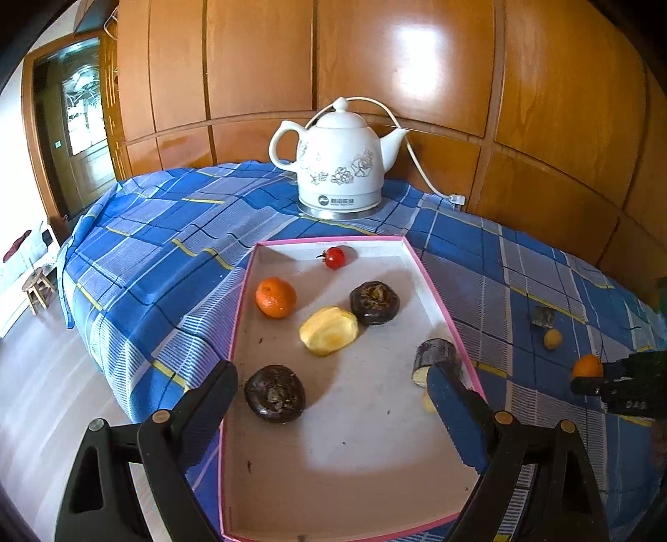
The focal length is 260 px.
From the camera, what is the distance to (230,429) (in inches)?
6.02

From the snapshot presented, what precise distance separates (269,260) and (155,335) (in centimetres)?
16.4

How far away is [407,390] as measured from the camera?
194 millimetres

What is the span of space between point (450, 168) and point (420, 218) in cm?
15.9

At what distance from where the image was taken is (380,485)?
0.452 feet

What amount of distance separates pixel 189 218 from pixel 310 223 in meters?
0.245

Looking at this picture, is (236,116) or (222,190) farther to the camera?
(236,116)

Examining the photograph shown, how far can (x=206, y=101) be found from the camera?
0.556 metres

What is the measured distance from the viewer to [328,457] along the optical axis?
0.155 m

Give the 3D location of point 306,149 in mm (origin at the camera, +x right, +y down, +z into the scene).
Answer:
(-39, -224, 359)

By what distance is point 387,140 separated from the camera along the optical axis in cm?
35.8

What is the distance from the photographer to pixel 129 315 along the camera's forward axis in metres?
0.243

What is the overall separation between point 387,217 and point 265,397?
1.158 feet

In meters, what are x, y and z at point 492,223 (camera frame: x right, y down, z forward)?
(0.325, -0.137, 0.434)

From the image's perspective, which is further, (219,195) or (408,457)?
(219,195)

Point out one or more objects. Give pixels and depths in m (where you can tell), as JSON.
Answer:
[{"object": "small wooden stool", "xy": [34, 288]}, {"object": "mandarin", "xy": [587, 367]}, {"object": "pink-rimmed box", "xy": [246, 300], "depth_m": 0.243}, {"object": "white ceramic kettle", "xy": [340, 167], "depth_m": 0.349}, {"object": "small red tomato", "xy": [334, 257], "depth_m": 0.296}, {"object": "wooden panel wall", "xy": [542, 104]}]

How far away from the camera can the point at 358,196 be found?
1.261 ft
